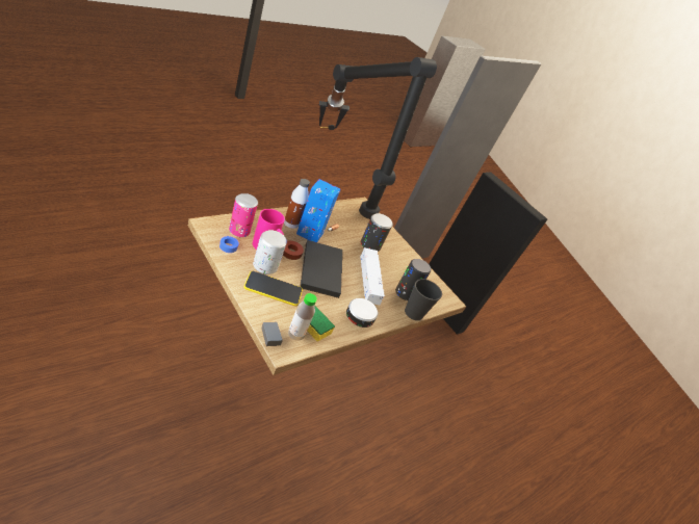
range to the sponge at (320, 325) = 1.29 m
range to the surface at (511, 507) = 2.05 m
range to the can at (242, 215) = 1.43 m
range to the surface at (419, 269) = 1.46 m
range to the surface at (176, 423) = 1.81 m
